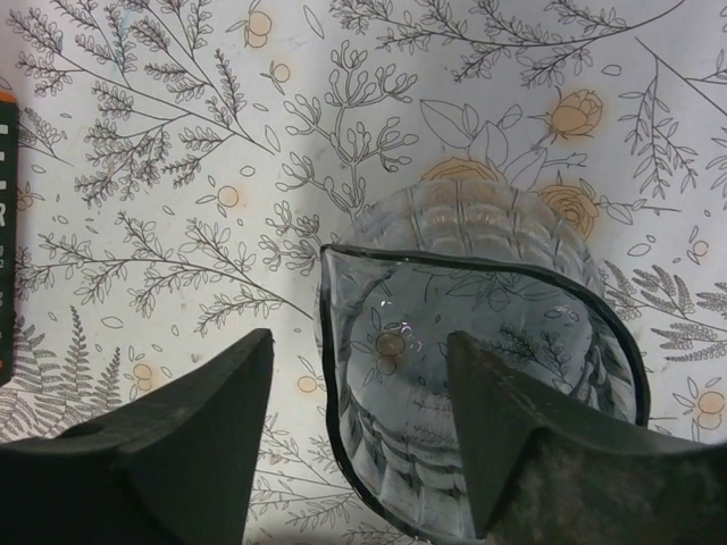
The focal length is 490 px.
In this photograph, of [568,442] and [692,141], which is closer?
[568,442]

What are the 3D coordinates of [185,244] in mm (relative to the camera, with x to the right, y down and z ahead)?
(-78, -12, 214)

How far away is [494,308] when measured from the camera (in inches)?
8.11

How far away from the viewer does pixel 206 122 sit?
20.3cm

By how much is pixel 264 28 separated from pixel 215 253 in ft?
0.307

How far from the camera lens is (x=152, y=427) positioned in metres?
0.074

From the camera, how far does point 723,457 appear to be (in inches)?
1.53

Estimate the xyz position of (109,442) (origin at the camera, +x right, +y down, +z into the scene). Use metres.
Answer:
(-0.033, 0.022, 0.063)

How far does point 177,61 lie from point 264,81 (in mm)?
37

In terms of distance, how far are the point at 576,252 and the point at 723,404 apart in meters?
0.093

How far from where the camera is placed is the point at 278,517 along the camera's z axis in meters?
0.237

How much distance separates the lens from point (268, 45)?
19.5cm

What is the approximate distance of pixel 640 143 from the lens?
190 mm

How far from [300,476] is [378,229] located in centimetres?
12.4

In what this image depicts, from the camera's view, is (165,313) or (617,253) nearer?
(617,253)

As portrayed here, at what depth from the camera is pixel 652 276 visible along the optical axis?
19.9 cm

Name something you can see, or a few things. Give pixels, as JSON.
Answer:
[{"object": "glass jug", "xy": [477, 273]}]
